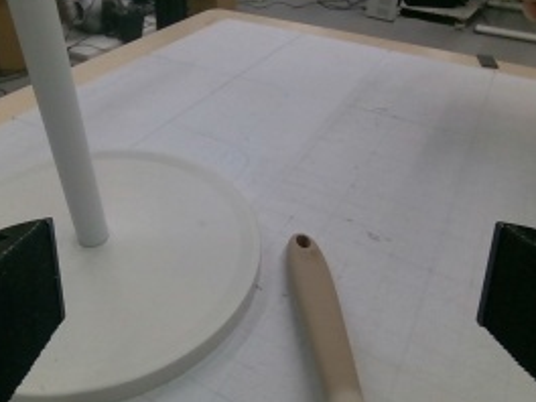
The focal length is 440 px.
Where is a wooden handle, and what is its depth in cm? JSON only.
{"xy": [309, 279], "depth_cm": 24.7}
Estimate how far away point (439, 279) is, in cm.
26.9
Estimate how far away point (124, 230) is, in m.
0.28
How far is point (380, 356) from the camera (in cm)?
22.7
